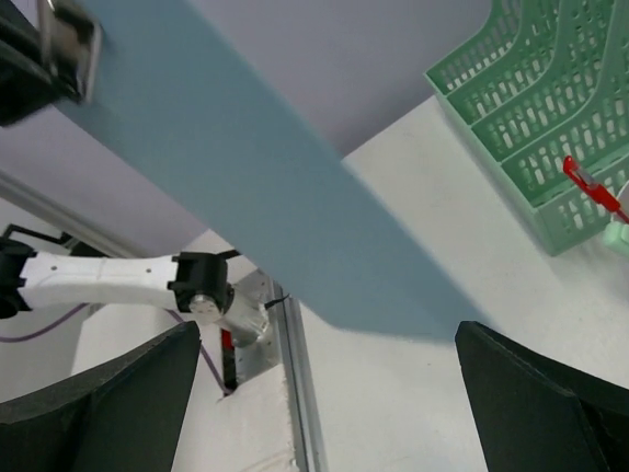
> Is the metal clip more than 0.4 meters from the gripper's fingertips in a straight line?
No
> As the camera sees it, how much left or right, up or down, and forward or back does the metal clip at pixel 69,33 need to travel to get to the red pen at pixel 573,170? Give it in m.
Right 0.348 meters, down 0.056 meters and forward 0.103 meters
